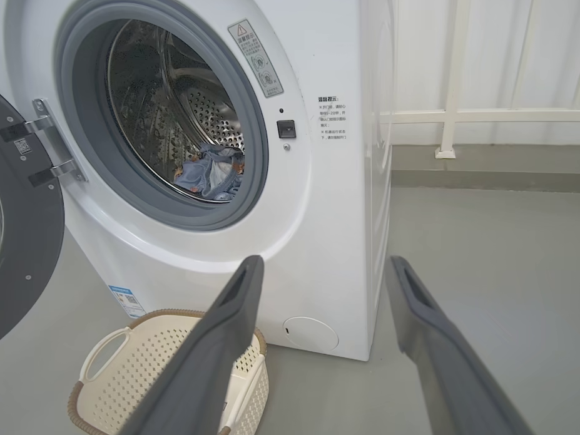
Tell me the distance from the viewpoint to the spot at column 79, row 121. No need to be exact.
=> 45 cm
I'd like the distance from the camera to the spot at column 438, row 281. No need to be exact.
=> 68 cm
Give the depth of the spot at column 485, row 42 relative to the camera. No need to be exact.
=> 87 cm
Estimate the camera's range to the spot at column 116, row 118. No need to be exact.
=> 51 cm
Which is farther from the spot the photo was taken from, the spot at column 254, row 170 or the spot at column 353, row 108?
=> The spot at column 254, row 170
Please tell me the depth of the spot at column 152, row 320 as seen from the camera. No need to be exact.
=> 58 cm
Estimate the distance that separates the spot at column 79, row 121 and the spot at column 152, row 320. No need to be exact.
=> 35 cm
